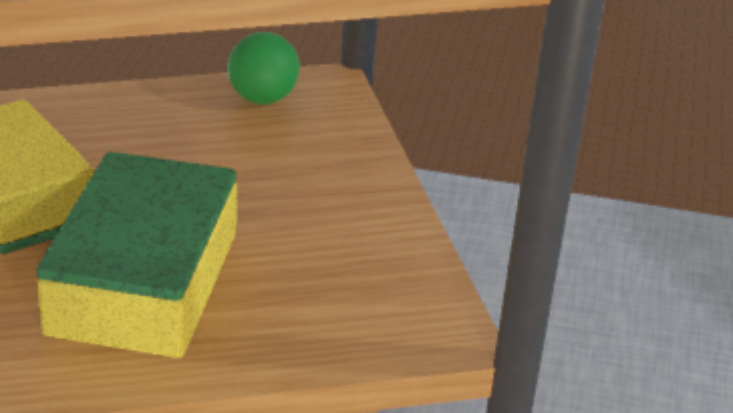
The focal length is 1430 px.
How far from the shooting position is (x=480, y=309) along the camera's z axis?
2.322 feet

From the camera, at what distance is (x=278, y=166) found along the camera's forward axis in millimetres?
805

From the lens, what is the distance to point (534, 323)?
0.65 meters

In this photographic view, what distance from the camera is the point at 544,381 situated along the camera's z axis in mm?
1005

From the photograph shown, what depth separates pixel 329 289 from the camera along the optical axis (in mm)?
713
